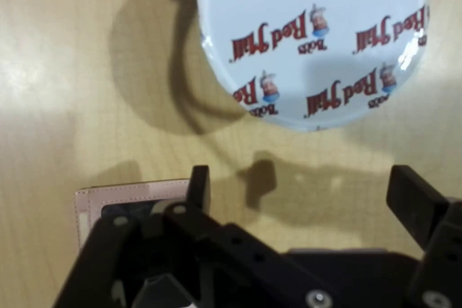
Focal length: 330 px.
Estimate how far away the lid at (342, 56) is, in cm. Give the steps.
Physical span ≈ 8.7 cm
Edges: (207, 56), (420, 56)
Span in pixels = 420 − 207 = 213 px
Depth = focal length × physical span ÷ span in pixels = 330 × 8.7 ÷ 213 = 13.5 cm
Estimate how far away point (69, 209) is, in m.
0.22
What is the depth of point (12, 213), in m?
0.21
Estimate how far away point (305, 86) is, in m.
0.13
